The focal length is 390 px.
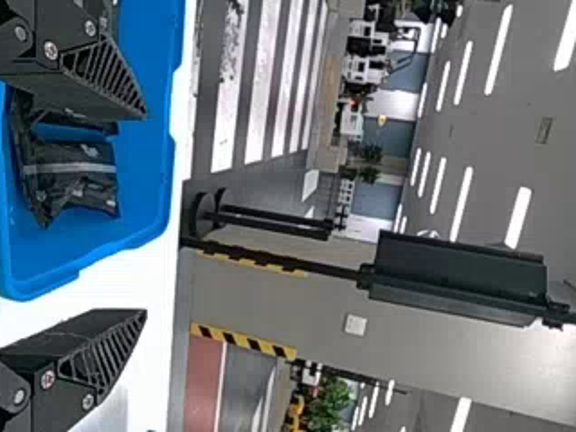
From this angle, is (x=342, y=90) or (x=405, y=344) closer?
(x=405, y=344)

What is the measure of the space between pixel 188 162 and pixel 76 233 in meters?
2.06

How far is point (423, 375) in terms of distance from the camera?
2561 mm

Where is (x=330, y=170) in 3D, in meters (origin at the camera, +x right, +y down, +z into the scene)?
(0.799, -0.875, 7.420)

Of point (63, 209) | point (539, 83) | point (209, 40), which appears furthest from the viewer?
point (539, 83)

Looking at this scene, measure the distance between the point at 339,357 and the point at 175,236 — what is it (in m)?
2.25

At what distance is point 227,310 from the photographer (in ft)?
9.09

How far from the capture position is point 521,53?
502.7 cm

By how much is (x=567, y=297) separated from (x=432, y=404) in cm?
379.0

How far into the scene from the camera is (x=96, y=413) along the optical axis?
1.772 ft

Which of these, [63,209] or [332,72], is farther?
[332,72]

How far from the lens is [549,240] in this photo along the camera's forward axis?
3.44 meters

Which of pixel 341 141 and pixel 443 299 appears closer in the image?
pixel 443 299

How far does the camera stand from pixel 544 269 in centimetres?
167.7

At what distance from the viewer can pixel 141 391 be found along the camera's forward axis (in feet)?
2.17

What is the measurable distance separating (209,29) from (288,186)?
3456 millimetres

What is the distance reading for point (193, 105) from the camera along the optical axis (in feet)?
7.57

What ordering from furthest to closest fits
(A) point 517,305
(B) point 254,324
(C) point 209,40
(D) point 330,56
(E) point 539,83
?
(D) point 330,56
(E) point 539,83
(B) point 254,324
(C) point 209,40
(A) point 517,305

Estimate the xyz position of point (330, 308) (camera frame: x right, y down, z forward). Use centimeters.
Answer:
(28.1, 61.9, 260.8)

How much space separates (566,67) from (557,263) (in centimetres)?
194.4

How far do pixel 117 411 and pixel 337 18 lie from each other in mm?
7374

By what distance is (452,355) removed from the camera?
2493mm

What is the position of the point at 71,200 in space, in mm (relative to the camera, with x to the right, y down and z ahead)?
(-219, -16, 388)
